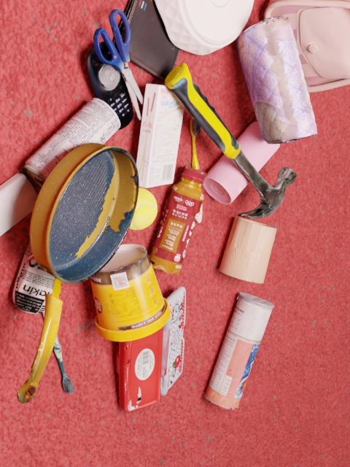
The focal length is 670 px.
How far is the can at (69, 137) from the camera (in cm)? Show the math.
Edge pixels: (32, 183), (111, 108)
Physical span across the line of sight ≈ 15.1 cm
Span in pixels = √((111 - 32)² + (183 - 108)²) = 109 px
Depth = focal length × physical span / span in pixels = 670 × 15.1 / 109 = 92.8 cm
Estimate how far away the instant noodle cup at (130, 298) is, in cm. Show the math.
Edge pixels: (130, 244), (130, 341)
Physical span across the line of sight ≈ 14.9 cm
Span in pixels = 341 - 244 = 97 px
Depth = focal length × physical span / span in pixels = 670 × 14.9 / 97 = 102.9 cm
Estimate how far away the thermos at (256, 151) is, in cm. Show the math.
Edge pixels: (263, 138), (211, 197)
Physical span across the line of sight ≈ 13.8 cm
Span in pixels = √((263 - 211)² + (197 - 138)²) = 79 px
Depth = focal length × physical span / span in pixels = 670 × 13.8 / 79 = 117.0 cm
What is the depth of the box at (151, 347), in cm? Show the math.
Edge pixels: (183, 287), (126, 410)
Physical span across the line of sight ≈ 23.3 cm
Span in pixels = √((183 - 126)² + (410 - 287)²) = 136 px
Depth = focal length × physical span / span in pixels = 670 × 23.3 / 136 = 114.8 cm
